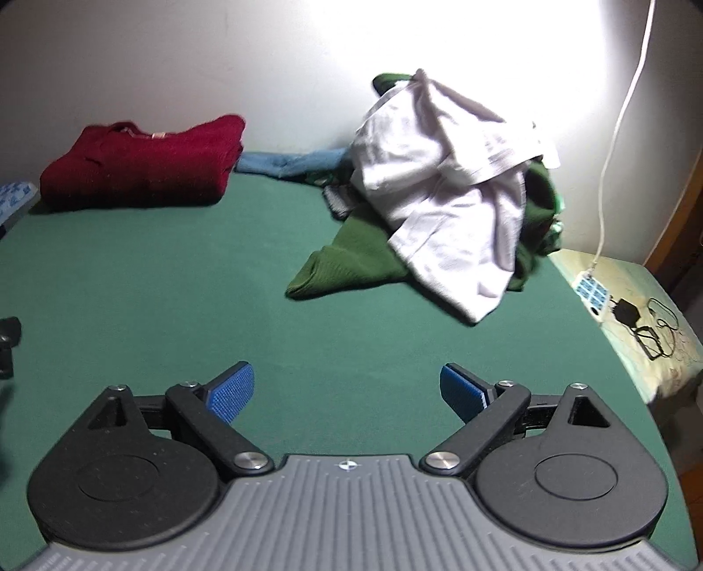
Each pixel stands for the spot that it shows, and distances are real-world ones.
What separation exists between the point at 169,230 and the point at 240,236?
8.7cm

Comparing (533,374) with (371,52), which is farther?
(371,52)

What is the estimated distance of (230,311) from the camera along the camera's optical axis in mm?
261

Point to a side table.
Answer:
(665, 373)

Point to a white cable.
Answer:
[623,109]

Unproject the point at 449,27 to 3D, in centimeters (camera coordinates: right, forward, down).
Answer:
(17.2, 41.5, -45.1)

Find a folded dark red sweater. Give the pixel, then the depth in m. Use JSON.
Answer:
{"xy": [141, 165], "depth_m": 0.326}

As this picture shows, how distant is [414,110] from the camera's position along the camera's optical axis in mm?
343

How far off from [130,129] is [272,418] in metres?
0.537

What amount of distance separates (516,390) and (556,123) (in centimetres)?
72.0

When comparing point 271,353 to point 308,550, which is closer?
point 308,550

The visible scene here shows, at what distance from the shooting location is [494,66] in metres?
0.465

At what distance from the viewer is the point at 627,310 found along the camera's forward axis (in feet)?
1.817

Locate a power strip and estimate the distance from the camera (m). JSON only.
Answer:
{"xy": [593, 294], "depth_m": 0.555}

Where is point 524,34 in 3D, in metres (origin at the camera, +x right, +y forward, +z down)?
(0.332, 0.418, -0.482)

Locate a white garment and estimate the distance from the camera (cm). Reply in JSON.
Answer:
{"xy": [457, 176], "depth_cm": 30.7}

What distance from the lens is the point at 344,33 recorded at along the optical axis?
1.365 ft

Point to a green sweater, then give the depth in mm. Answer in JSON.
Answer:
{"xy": [352, 259], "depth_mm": 306}

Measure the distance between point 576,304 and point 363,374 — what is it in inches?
11.98

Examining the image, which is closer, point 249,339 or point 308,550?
point 308,550

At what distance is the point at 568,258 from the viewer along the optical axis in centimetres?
69.6

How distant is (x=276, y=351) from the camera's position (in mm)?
239

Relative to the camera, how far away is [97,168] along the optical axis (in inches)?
12.30
